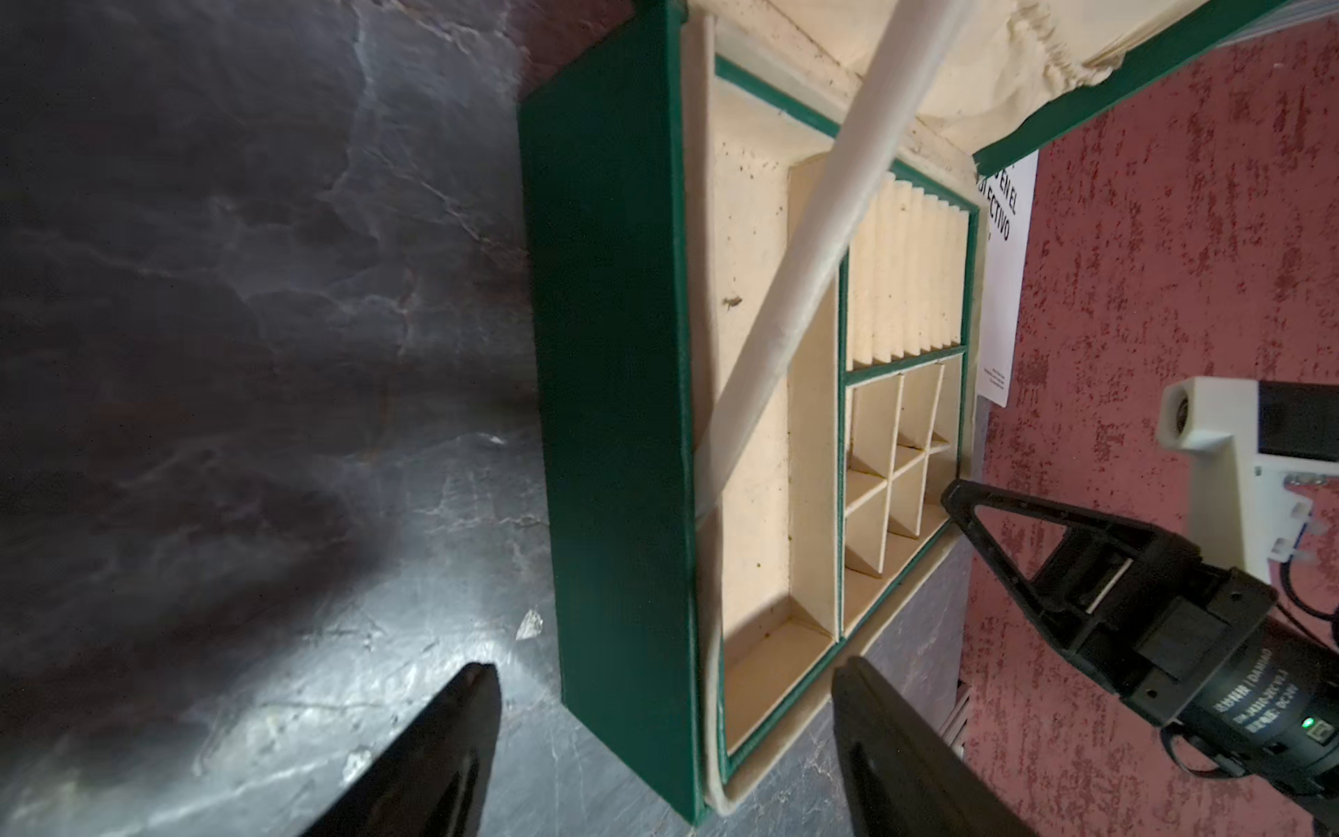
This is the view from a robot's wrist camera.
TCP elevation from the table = 6.1 centimeters
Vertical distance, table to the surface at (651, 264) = 5.1 centimeters
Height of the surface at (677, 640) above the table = 5.5 centimeters
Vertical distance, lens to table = 12.4 centimeters
